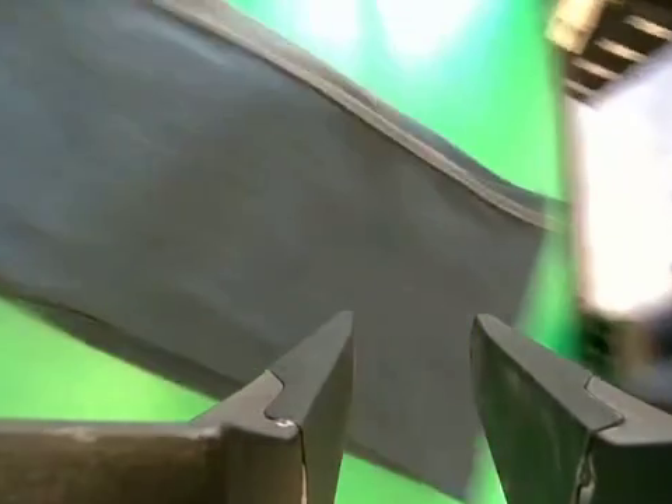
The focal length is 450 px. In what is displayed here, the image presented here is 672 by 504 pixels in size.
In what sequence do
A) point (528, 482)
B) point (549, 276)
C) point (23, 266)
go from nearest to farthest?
point (528, 482) < point (23, 266) < point (549, 276)

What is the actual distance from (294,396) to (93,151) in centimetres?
25.2

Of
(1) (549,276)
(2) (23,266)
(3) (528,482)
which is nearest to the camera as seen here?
(3) (528,482)

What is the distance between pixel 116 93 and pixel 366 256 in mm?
182

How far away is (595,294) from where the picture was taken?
40.2 cm

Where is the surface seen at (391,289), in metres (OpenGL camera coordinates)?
(0.038, -0.025, -0.308)

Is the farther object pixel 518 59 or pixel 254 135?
pixel 518 59

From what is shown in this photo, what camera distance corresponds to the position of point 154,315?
26.5 cm

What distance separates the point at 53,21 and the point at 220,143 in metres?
0.12

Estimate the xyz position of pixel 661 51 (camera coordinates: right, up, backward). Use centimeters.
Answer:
(45.5, 28.1, -60.8)

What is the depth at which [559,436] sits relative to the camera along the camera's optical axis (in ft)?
0.20

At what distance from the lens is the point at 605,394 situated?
6.3 cm

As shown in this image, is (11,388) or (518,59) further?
(518,59)

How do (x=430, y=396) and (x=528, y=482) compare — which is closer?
(x=528, y=482)

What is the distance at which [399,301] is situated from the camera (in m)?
0.31

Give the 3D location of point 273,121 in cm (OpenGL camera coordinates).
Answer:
(-4.1, 8.6, -30.1)

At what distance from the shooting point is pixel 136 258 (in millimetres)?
267

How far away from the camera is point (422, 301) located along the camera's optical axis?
31.5 cm

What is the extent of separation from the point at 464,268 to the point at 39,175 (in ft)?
0.90

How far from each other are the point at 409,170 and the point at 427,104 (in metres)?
0.10

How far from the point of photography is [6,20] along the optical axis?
269mm

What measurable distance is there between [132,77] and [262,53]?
8.3cm

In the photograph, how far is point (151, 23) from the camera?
0.29m
